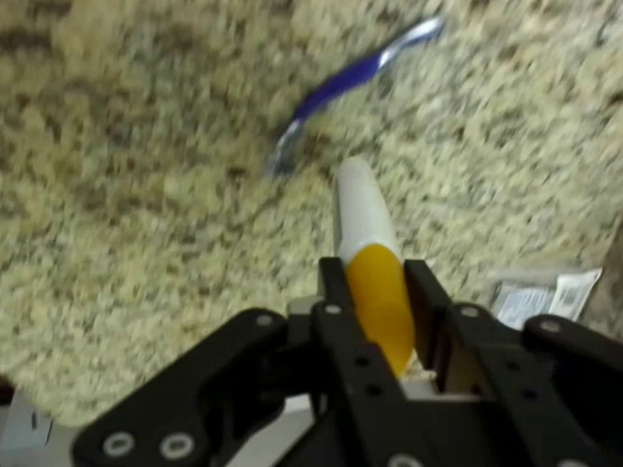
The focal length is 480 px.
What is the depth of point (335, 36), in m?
0.26
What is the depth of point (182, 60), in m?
0.26
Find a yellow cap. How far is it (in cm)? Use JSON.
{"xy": [374, 273], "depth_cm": 15.5}
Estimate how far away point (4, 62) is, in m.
0.25
